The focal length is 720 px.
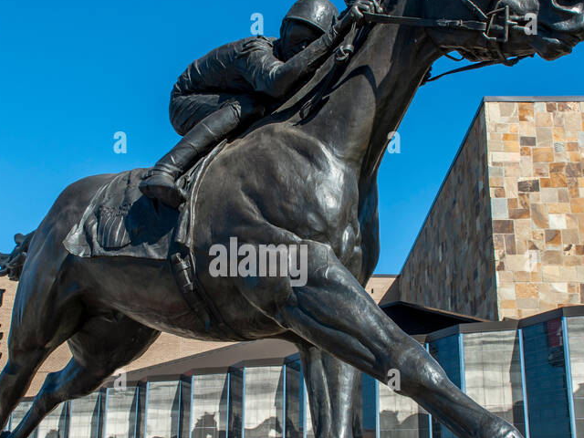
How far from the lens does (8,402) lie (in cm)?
447

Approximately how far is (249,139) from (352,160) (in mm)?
544

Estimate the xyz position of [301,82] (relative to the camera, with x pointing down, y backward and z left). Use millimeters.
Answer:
(-662, -3661, -43)

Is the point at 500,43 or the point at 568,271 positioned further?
the point at 568,271

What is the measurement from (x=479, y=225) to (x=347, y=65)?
19010 millimetres

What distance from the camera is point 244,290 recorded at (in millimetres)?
3210

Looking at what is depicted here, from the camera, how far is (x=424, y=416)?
1498 centimetres

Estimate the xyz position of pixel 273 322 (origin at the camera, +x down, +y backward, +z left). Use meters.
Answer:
(0.49, -3.38, 0.09)

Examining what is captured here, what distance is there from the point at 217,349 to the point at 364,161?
22346 mm

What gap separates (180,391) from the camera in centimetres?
1797

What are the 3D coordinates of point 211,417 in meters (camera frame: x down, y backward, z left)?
(4.88, -17.25, 1.99)

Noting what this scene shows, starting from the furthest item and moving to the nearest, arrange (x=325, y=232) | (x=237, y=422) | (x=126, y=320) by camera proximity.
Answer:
(x=237, y=422) > (x=126, y=320) > (x=325, y=232)

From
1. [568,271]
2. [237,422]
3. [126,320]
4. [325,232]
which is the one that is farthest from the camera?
[568,271]

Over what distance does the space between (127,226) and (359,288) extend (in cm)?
141

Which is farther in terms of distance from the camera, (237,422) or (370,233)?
(237,422)

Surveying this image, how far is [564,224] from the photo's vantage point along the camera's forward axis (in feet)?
67.5

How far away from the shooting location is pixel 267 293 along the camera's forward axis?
3097 mm

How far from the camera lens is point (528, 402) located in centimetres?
1456

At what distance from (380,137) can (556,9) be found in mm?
885

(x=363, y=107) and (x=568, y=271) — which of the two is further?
(x=568, y=271)

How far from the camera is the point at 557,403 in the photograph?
14130 millimetres

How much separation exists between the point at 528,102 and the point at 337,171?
20.2 m

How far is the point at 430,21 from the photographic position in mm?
3339
